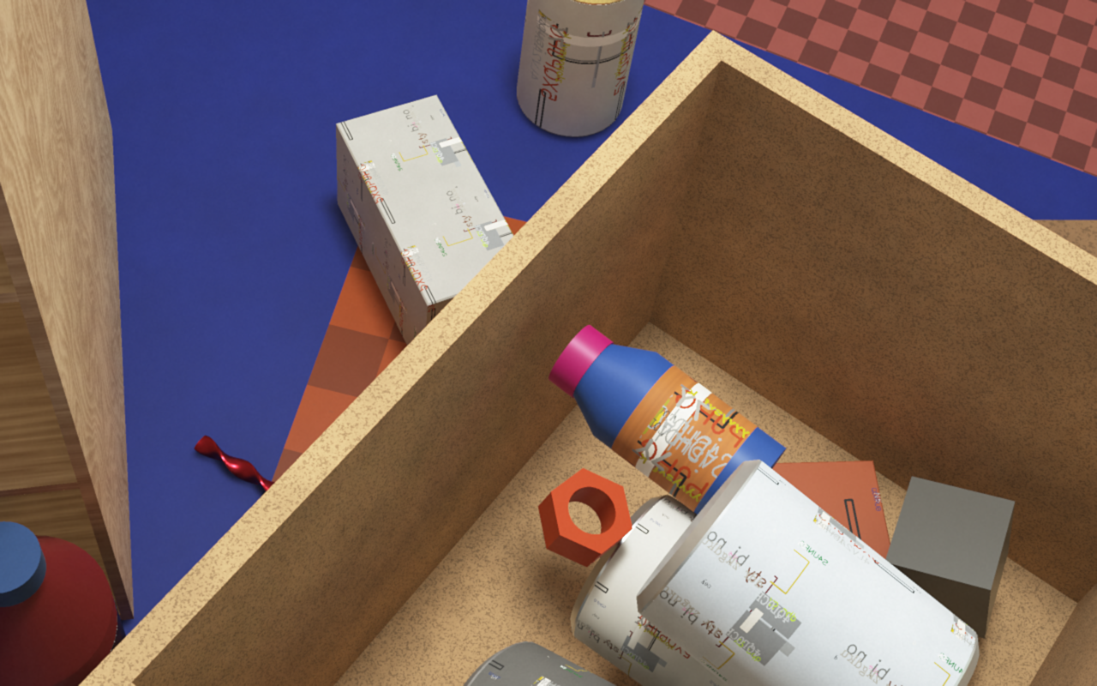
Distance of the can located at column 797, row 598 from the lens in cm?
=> Approximately 56.8 cm.
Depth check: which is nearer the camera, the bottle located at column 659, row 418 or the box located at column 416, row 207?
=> The bottle.
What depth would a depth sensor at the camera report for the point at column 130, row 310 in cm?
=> Approximately 88.0 cm.
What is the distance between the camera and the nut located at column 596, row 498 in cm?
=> Approximately 65.9 cm.
